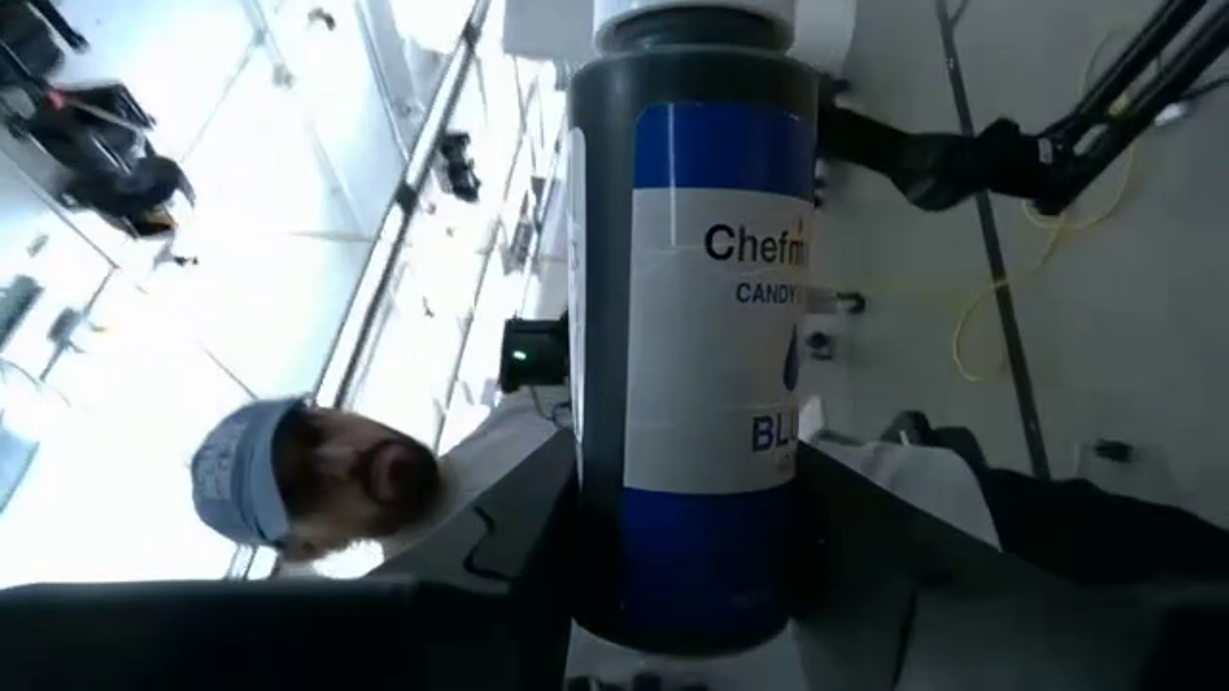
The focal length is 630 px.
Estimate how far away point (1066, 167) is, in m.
0.636
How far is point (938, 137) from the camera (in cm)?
64.8
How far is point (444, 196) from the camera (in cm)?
422.8
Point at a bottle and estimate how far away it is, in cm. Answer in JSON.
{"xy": [696, 288], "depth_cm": 7.9}
